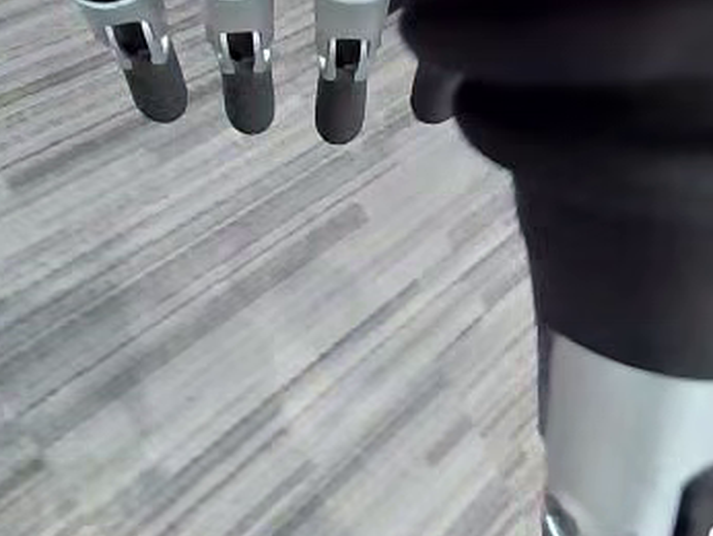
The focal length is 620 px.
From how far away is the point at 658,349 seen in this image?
0.066 meters

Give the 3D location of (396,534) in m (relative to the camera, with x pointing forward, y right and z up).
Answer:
(0.720, 0.043, -0.301)

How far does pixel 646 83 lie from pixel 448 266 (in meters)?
0.717

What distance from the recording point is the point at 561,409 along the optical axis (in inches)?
3.09

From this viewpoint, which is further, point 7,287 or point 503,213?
point 503,213

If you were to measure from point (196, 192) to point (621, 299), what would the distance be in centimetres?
58.5

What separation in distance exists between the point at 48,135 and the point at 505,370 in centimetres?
60.5

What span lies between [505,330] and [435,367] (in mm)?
124

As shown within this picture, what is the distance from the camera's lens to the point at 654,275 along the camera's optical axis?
0.202 ft

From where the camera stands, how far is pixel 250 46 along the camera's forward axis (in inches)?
5.85

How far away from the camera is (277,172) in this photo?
66.3 cm

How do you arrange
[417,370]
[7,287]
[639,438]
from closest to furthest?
1. [639,438]
2. [7,287]
3. [417,370]

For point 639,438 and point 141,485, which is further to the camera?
point 141,485

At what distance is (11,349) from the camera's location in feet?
1.683

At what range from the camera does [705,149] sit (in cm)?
7.4

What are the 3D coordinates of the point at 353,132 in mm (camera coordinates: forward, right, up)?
(241, -2, 53)

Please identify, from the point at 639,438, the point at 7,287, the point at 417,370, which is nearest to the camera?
the point at 639,438

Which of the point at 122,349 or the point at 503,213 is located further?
the point at 503,213

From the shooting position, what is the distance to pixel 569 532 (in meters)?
0.085

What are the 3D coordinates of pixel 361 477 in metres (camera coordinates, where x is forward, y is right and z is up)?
(0.701, 0.003, -0.232)

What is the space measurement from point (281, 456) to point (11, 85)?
443 mm

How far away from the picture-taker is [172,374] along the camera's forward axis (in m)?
0.590
